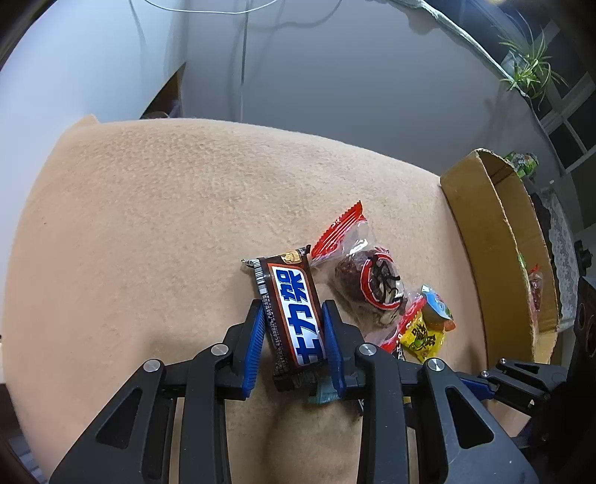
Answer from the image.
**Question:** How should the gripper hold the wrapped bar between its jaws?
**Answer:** Gently, by its sides, without crushing it.

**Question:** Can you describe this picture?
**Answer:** A black gripper with blue pads is around a dark wrapped snack bar on a beige fabric-like surface, with other packaged snacks close by and an open box to the right.

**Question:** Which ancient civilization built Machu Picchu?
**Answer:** The Inca

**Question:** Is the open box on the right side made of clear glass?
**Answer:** No, the open box on the right looks like brown cardboard.

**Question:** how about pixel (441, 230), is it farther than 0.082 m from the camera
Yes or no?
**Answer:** yes

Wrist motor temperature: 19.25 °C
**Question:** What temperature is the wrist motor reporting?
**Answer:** The wrist motor is reporting 19.25 °C.

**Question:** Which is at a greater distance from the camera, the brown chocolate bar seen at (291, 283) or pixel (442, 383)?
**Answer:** brown chocolate bar seen at (291, 283)

